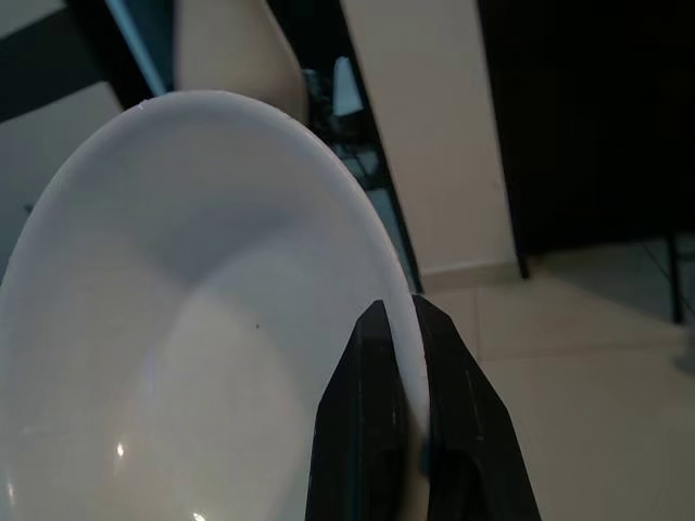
**Question:** Quick one: pixel (26, 309) or pixel (329, 458), which is farther out from the camera?
**Answer:** Pixel (26, 309).

**Question:** Quick one: pixel (34, 408) or pixel (613, 479), which is farther out from the camera?
**Answer:** Pixel (613, 479).

**Question:** Quick one: pixel (653, 421) or pixel (41, 408), which is farther out from the camera?
**Answer:** Pixel (653, 421).

**Question:** What is the depth value of pixel (87, 174)? Give it in centimetres.
**Answer:** ~11.8 centimeters.

**Question:** If I drew a straight line from pixel (329, 458) to pixel (34, 408), how long would it be? Give it in centimetres.
**Answer:** ~11.6 centimeters.

**Question:** What is the distance between pixel (41, 408) and pixel (613, 479), measured point to point? Give it in centimetres.
**Answer:** ~95.6 centimeters.

